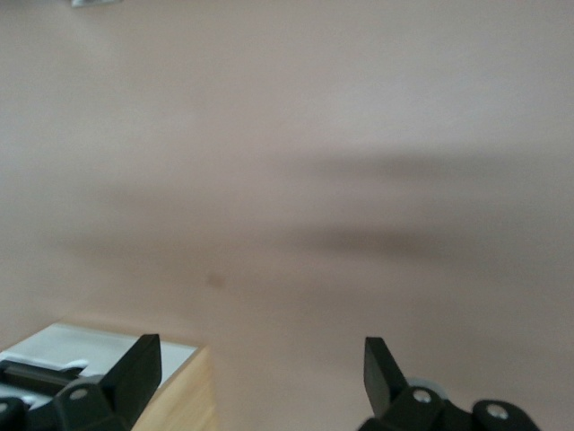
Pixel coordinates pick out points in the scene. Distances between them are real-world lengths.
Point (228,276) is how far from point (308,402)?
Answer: 23.6 centimeters
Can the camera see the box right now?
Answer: yes
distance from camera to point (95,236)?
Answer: 59.8 centimeters
